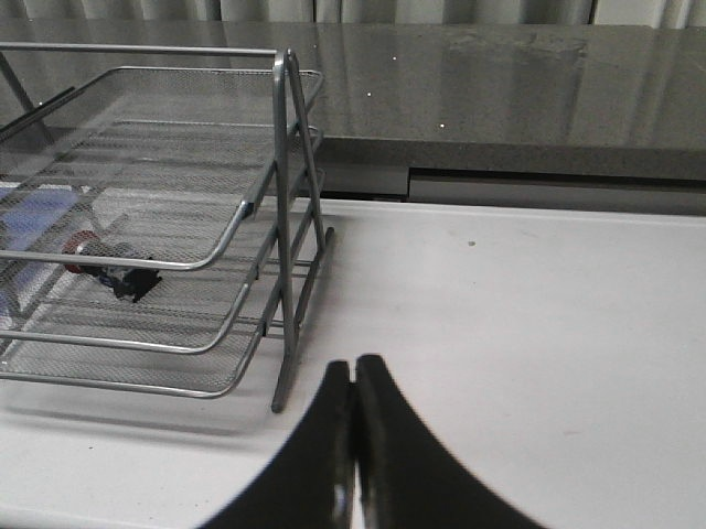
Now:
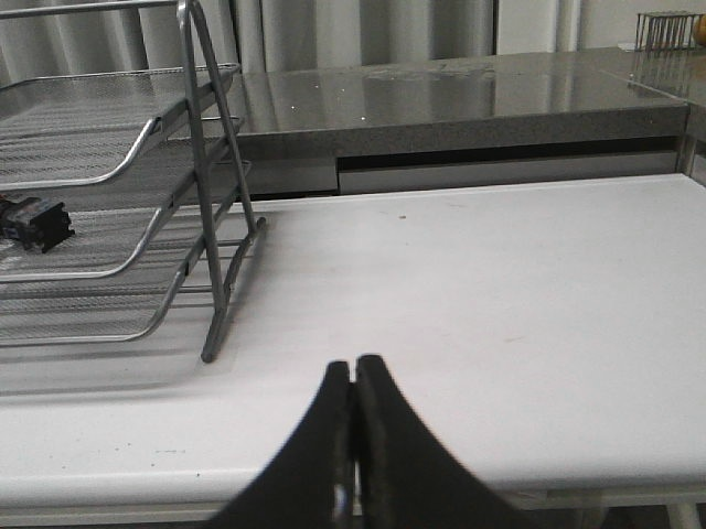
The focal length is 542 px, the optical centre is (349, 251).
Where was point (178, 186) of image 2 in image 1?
[261, 253]
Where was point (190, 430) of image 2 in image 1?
hidden
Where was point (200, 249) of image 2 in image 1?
[276, 301]
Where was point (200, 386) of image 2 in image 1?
[269, 441]
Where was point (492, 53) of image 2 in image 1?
[589, 20]
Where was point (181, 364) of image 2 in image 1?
[252, 410]
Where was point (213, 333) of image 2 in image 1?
[282, 381]
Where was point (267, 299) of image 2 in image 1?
[333, 337]
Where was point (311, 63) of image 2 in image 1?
[389, 12]
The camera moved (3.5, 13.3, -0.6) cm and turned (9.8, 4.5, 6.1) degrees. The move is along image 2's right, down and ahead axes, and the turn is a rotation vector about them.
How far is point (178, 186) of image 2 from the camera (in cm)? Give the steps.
In image 1: (261, 253)
Lens distortion: small
Corrected for the turn = (261, 253) rotated by (-9.8, -4.5, -6.1) degrees = (221, 359)
Shift in y = 359 - 186 = 173 px
Pixels from centre = 359 - 251 = 108 px
Depth = (focal length × move down - pixels from centre × move ahead) / shift = (542 × 13.3 - 108 × (-0.6)) / 173 = (7208.6 - (-64.8)) / 173 = 7273.4 / 173 = 42.0 cm
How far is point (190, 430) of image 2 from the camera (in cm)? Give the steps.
In image 1: hidden, so can't triangulate
Depth by eye ≈ 37.3 cm
